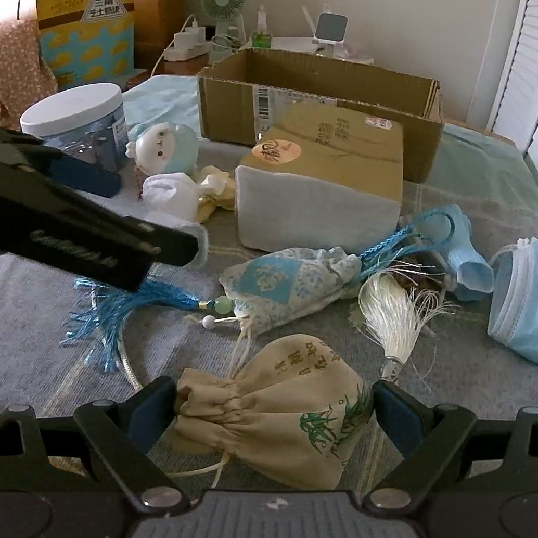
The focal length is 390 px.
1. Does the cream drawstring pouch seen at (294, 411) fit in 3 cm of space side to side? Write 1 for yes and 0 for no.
0
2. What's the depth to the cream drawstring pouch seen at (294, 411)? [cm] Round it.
12 cm
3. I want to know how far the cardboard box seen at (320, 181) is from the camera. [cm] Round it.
20 cm
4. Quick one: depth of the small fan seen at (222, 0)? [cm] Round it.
68 cm
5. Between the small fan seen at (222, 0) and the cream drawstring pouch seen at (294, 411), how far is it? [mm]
903 mm
